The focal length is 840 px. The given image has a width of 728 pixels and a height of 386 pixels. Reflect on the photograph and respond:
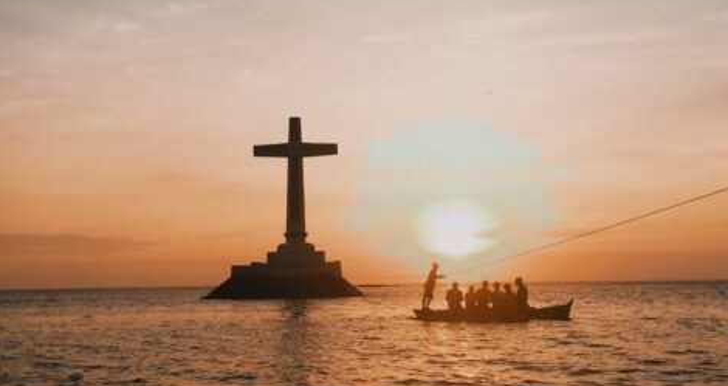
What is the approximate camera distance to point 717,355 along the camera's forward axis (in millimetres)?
33617

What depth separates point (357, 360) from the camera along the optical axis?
3355 cm

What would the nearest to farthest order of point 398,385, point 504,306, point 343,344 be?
point 398,385 → point 343,344 → point 504,306

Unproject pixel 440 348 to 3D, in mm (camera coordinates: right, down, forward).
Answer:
(3479, 7045, 38180)

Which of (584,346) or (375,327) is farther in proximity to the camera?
(375,327)

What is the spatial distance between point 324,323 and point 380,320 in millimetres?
6377

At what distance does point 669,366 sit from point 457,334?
18153 millimetres

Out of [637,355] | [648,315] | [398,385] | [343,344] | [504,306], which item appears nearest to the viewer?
[398,385]

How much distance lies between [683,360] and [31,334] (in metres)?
44.2

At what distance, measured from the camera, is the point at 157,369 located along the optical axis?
106 ft

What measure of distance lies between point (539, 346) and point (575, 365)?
757 centimetres

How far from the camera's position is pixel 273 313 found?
78.0 m

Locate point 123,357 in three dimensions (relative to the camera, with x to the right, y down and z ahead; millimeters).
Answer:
(-10980, 7493, 38210)

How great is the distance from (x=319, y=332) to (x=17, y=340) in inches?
738

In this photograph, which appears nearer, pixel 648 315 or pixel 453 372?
pixel 453 372

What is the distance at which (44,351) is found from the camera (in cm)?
4284

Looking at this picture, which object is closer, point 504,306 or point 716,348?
point 716,348

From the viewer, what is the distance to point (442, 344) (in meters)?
39.9

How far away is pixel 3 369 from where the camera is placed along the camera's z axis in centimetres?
3376

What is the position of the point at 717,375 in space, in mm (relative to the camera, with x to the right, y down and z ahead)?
(11359, 5873, 27076)

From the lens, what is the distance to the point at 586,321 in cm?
5887

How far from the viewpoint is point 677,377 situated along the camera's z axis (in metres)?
26.7

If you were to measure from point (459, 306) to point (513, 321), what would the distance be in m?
3.61
